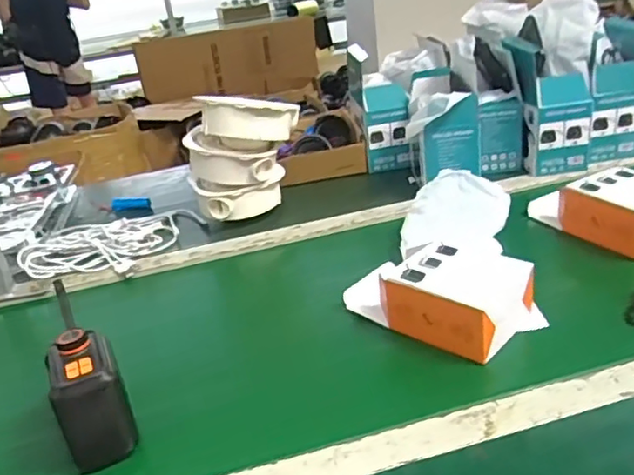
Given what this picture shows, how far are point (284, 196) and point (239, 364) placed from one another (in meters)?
0.30

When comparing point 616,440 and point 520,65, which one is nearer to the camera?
point 616,440

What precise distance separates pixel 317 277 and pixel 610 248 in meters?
0.39

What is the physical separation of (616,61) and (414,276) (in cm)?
60.1

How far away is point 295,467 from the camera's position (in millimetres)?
467

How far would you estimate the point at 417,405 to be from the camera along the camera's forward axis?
0.63 meters

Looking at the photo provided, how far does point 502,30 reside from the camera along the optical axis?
1085 mm

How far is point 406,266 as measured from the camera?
61.1 cm

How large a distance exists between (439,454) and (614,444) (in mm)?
129

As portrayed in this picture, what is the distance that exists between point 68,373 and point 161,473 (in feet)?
1.03

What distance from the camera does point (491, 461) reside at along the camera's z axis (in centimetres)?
43.5

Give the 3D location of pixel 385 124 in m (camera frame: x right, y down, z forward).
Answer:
(0.120, -0.198, 1.028)

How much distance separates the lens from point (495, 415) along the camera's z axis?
1.596ft

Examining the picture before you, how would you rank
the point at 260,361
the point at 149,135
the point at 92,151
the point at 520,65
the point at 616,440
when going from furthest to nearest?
the point at 149,135
the point at 92,151
the point at 520,65
the point at 260,361
the point at 616,440

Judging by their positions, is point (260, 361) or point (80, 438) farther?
point (260, 361)

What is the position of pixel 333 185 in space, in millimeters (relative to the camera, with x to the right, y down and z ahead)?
(29, -92, 1039)

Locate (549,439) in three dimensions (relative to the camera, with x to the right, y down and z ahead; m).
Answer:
(0.178, 0.155, 0.449)

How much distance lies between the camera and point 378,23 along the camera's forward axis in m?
2.74

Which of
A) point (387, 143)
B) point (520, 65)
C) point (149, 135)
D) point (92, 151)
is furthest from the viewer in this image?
point (149, 135)

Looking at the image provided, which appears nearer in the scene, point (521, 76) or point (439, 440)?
point (439, 440)

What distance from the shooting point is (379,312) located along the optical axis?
0.65 meters

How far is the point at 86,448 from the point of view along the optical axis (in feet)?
1.56

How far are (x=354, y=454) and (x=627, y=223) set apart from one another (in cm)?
44.7
